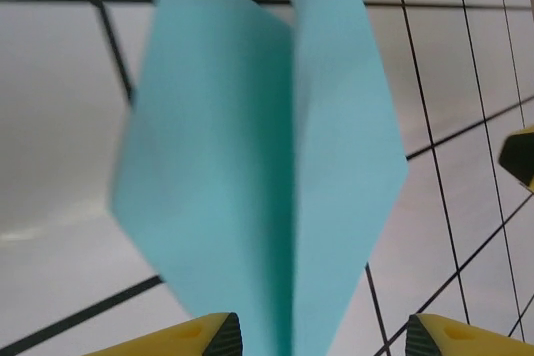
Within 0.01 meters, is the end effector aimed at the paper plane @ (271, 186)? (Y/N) N
